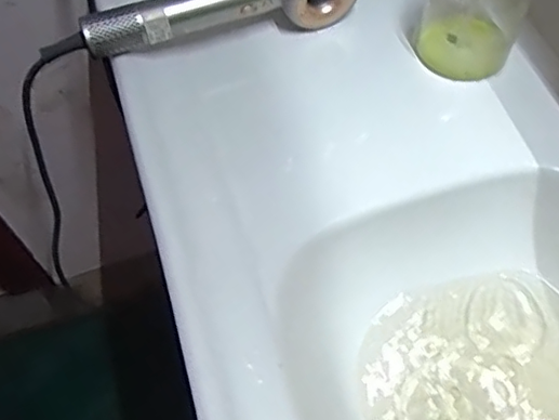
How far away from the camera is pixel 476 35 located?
0.562 meters

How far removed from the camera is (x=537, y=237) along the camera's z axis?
22.36 inches

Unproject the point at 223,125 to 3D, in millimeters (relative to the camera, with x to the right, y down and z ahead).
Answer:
(-53, -80, 602)

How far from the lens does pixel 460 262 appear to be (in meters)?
0.569

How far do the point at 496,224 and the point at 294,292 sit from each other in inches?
7.42

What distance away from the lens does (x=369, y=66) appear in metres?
0.633

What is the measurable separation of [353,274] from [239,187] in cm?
14.2

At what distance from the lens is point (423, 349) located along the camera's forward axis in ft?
1.824

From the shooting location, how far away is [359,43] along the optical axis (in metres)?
0.634

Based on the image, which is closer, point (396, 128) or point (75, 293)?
point (396, 128)

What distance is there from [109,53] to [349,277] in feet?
0.927

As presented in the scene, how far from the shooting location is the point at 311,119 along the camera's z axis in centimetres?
63.4

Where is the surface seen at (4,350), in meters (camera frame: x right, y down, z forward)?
(-0.558, 0.282, 1.344)

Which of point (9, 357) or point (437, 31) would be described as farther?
point (9, 357)

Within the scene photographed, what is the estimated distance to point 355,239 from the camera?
526 mm

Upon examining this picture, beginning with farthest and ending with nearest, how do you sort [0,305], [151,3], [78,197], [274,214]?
[0,305] > [78,197] > [274,214] > [151,3]

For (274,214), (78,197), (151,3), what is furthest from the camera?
(78,197)

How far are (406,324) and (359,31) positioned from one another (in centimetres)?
28.9

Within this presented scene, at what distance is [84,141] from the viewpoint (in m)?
0.927

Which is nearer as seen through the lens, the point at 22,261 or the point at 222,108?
the point at 222,108

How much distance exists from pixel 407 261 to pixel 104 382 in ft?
3.398

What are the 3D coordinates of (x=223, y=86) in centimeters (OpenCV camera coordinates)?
(-5.3, -11.7, 60.1)

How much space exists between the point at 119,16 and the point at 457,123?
1.111 ft
